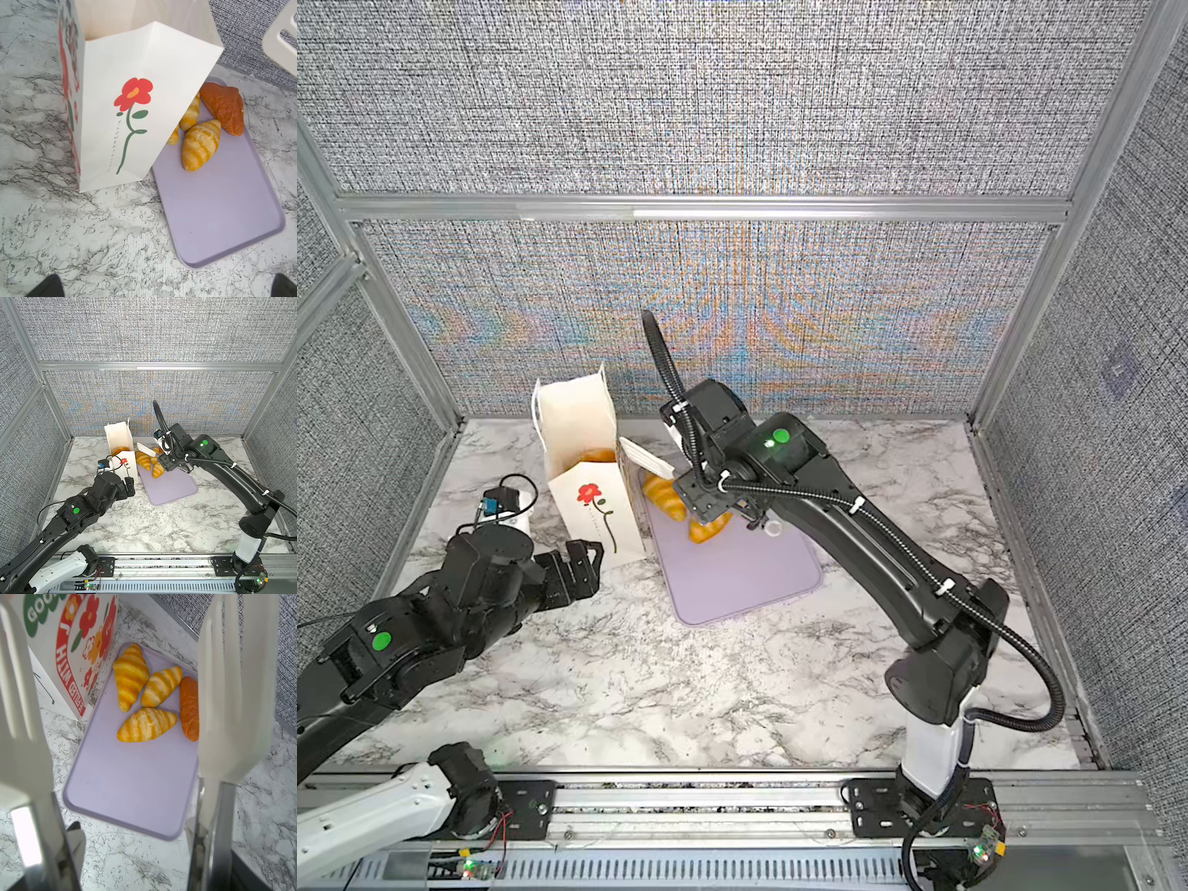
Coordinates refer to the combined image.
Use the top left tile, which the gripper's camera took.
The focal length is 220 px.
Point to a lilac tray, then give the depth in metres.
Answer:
[221, 215], 0.402 metres

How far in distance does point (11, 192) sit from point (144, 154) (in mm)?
201

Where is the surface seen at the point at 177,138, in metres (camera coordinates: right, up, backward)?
(0.061, 0.018, -0.431)

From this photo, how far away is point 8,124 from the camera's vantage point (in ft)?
1.21

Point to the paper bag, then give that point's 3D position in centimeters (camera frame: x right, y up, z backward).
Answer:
(124, 133), at (-2.5, 1.5, -24.7)

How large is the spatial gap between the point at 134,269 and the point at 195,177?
0.19 m

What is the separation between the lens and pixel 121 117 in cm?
21.7

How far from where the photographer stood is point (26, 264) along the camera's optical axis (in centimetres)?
29.2

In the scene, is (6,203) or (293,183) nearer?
(6,203)

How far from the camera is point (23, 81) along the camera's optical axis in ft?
1.34

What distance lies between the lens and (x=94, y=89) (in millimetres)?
171

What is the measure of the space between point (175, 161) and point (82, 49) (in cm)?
31.1

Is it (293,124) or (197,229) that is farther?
(293,124)

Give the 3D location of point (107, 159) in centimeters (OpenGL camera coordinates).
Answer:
(-5.1, -1.5, -28.3)

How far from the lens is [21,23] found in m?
0.46

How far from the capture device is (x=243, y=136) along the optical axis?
0.51 m

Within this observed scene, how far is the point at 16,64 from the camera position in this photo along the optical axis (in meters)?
0.42

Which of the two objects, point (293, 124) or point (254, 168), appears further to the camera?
point (293, 124)

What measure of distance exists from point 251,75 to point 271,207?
0.38 metres
